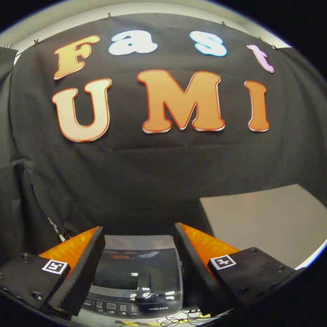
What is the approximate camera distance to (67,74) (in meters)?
0.491

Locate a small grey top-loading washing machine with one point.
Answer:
(135, 275)

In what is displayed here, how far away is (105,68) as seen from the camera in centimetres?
50.8

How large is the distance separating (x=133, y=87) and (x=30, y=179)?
79.0cm

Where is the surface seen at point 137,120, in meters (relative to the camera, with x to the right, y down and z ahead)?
(-0.108, -0.218, 0.605)

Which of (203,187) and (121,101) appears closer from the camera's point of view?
(121,101)

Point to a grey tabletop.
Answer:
(264,223)

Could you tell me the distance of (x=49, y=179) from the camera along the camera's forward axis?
662 millimetres

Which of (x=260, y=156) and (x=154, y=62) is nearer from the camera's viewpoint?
(x=154, y=62)

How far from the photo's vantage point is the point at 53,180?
2.227 feet

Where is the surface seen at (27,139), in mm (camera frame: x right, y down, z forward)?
(-733, -161, 529)

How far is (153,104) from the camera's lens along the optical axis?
1.906 ft

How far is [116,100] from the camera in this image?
0.568 metres

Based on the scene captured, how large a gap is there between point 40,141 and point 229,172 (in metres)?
1.052

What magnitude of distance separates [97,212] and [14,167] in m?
0.598

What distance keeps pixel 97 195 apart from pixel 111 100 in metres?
0.578

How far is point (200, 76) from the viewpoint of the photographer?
0.546 m

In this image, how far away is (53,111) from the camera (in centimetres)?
55.8
